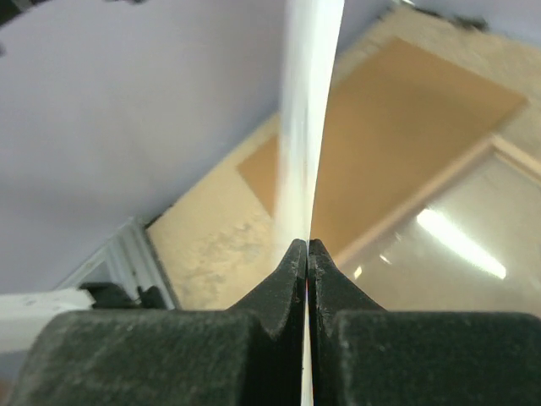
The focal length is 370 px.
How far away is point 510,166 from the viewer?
46.1cm

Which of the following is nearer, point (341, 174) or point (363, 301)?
point (363, 301)

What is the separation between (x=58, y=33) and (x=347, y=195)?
19.25 inches

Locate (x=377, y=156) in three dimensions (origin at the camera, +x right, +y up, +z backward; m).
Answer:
(0.173, 0.074, -0.577)

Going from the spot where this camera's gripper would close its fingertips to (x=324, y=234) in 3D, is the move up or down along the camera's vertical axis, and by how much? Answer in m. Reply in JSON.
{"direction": "down", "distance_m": 0.031}

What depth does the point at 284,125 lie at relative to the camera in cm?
72.6

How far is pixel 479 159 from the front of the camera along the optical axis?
48.9 centimetres

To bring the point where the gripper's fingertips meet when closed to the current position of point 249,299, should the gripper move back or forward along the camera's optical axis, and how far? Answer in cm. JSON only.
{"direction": "back", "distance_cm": 6.4}

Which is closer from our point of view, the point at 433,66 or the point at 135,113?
the point at 433,66

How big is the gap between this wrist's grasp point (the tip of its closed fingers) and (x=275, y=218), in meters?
0.469

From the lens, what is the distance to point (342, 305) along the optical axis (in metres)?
0.079

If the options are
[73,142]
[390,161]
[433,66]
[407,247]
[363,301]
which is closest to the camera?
[363,301]

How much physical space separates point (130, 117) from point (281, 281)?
2.172 ft

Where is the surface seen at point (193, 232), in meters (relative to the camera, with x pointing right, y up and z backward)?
(-0.138, -0.054, -0.697)

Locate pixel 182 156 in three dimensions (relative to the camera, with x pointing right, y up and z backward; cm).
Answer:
(-17.7, 9.4, -77.6)

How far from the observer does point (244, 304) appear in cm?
8.3

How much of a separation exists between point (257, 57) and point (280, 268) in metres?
0.695

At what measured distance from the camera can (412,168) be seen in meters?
0.534

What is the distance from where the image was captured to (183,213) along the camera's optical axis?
739mm

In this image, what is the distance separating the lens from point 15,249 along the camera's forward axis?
72.2 cm

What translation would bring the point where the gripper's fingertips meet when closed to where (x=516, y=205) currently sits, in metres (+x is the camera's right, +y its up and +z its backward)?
(0.297, 0.014, -0.282)

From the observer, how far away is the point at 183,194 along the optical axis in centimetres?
78.6

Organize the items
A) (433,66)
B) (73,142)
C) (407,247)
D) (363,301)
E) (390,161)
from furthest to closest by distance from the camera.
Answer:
(73,142)
(433,66)
(390,161)
(407,247)
(363,301)

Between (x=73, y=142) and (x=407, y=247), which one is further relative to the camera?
(x=73, y=142)

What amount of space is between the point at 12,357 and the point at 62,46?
58.4 cm

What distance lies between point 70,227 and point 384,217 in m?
0.595

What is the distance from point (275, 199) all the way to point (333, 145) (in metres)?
0.138
